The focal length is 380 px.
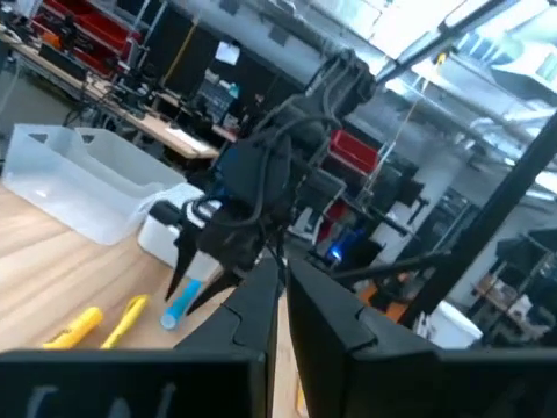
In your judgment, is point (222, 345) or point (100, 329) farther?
point (100, 329)

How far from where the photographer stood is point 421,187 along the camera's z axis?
4057 mm

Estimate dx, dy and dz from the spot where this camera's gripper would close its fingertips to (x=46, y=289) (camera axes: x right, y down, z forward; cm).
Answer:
(-23.3, 6.1, 24.7)

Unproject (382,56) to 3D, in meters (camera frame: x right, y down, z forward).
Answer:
(1.153, -1.712, 4.312)

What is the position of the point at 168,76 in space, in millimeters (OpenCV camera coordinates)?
(-1366, -1648, 4571)

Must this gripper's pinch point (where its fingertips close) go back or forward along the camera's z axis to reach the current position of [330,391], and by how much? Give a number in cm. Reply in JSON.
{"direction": "back", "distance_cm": 4.0}

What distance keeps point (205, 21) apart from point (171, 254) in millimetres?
4729

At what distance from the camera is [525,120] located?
4.445 m

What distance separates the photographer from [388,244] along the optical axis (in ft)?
13.964

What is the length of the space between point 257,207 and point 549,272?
570.4 cm

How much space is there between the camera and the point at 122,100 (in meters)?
1.964

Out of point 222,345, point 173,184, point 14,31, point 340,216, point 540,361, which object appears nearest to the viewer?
point 540,361

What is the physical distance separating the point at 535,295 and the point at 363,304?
5838mm

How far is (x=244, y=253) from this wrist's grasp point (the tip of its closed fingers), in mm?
271

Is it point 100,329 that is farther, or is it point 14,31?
point 14,31

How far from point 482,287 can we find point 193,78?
4787mm

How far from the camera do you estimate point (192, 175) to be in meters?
2.122

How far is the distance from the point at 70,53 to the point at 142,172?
7.185 ft

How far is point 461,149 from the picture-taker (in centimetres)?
495.6

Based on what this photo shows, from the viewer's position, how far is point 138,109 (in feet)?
6.737

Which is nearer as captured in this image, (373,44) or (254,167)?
(254,167)

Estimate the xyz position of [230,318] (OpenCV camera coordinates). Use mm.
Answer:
(-9, 20, 69)

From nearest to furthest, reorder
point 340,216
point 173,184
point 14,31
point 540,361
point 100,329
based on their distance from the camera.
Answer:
point 540,361 < point 100,329 < point 173,184 < point 14,31 < point 340,216

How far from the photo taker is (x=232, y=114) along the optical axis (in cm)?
465.7

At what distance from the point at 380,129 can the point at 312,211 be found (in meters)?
1.819

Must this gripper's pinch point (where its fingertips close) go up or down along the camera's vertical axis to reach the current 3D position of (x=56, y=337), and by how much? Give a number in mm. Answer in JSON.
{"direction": "down", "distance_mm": 90}

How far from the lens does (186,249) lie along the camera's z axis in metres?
0.425
